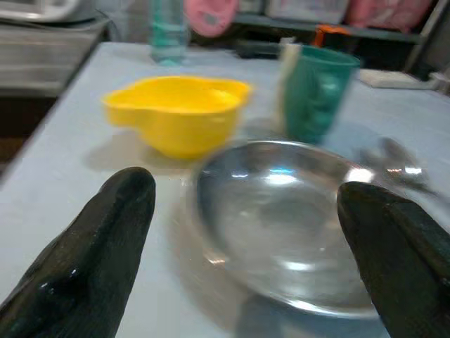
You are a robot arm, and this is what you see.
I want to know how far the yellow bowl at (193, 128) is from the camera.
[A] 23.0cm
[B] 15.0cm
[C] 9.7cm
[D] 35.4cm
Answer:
[A]
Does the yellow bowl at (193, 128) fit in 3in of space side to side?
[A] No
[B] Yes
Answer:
[A]
